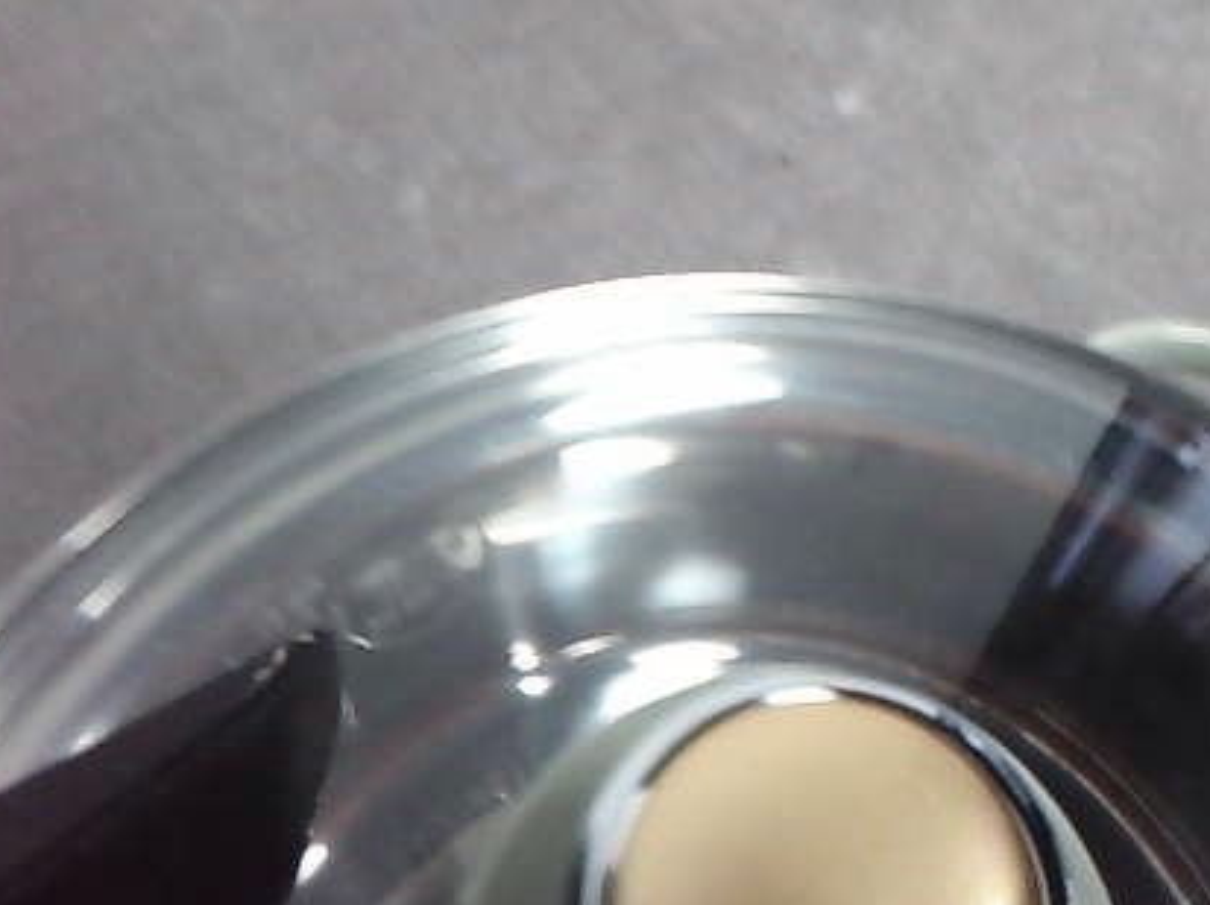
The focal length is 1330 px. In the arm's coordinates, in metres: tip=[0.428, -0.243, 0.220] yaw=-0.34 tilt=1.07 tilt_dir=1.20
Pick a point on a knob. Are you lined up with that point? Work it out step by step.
Knob: at (824, 900)
Where the gripper would land if lowered vertically: (788, 747)
Gap right in the picture ≈ 0.003 m
Gap up in the picture ≈ -0.014 m
Picture right, in the arm's axes = (cos(yaw), sin(yaw)) = (cos(-0.34), sin(-0.34)) = (0.943, -0.333)
Picture up, in the arm's axes = (-sin(yaw), cos(yaw)) = (0.333, 0.943)
Move = gap right · picture right + gap up · picture up = 0.003 · (0.943, -0.333) + (-0.014) · (0.333, 0.943) = (-0.002, -0.014) m
New position = tip + move = (0.428, -0.243) + (-0.002, -0.014) = (0.426, -0.257) m
Distance to move = √((-0.002)² + (-0.014)²) = 0.014 m
Lined up (within 0.02 m)? 0.014 < 0.02, so yes
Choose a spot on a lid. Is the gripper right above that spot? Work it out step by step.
Lid: at (704, 429)
Where the gripper would land if lowered vertically: (788, 747)
Gap right in the picture ≈ -0.011 m
Gap up in the picture ≈ 0.084 m
Picture right, in the arm's axes = (cos(yaw), sin(yaw)) = (cos(-0.34), sin(-0.34)) = (0.943, -0.333)
Picture up, in the arm's axes = (-sin(yaw), cos(yaw)) = (0.333, 0.943)
Move = gap right · picture right + gap up · picture up = -0.011 · (0.943, -0.333) + 0.084 · (0.333, 0.943) = (0.018, 0.083) m
New position = tip + move = (0.428, -0.243) + (0.018, 0.083) = (0.446, -0.160) m
Distance to move = √(0.018² + 0.083²) = 0.085 m
Lined up (within 0.02 m)? 0.085 ≥ 0.02, so no
